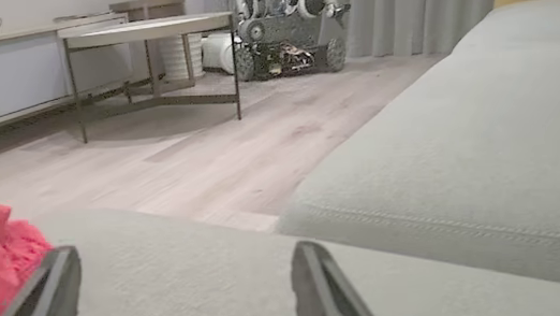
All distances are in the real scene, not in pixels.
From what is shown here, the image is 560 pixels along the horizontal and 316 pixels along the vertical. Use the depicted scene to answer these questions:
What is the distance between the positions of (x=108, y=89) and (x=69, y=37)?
2.785 feet

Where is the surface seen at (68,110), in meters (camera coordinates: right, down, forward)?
(-1.194, -0.280, 2.893)

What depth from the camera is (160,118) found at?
8.494 ft

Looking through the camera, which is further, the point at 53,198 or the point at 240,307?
the point at 53,198

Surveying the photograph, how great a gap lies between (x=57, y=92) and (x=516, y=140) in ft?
7.470

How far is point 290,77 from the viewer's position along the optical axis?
10.875ft

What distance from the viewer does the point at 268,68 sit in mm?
3406

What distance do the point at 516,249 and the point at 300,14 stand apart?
308.5cm

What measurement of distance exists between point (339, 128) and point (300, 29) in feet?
4.769

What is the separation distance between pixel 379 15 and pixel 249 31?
0.901 metres

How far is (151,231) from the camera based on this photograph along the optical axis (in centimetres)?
49.7

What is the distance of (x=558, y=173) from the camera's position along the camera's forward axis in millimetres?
591

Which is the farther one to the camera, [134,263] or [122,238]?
[122,238]

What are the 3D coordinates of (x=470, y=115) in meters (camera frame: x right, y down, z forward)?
(0.256, -0.055, 0.798)

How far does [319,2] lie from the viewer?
11.333ft

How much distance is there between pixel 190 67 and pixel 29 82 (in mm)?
1245

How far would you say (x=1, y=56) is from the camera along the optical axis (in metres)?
2.191

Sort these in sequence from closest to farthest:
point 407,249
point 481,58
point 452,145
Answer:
point 407,249 → point 452,145 → point 481,58

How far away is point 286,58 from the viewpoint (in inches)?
133.27

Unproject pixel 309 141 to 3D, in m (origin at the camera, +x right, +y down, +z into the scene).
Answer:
(0.103, -0.058, 2.029)

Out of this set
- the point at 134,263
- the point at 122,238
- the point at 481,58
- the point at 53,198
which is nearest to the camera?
the point at 134,263

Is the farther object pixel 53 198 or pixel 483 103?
pixel 53 198

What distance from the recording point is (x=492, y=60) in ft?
3.912
